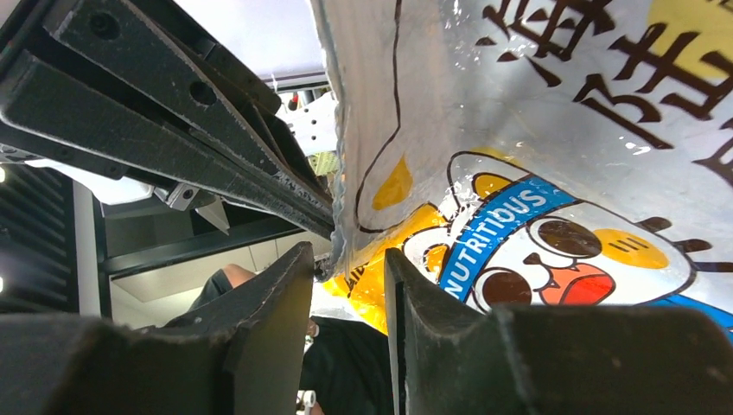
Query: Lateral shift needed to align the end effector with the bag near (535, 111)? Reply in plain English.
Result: Relative to the jaws, the side-to-side position of the bag is 53mm to the right.
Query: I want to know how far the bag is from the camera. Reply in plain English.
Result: In this image, the depth of the bag is roughly 101mm.
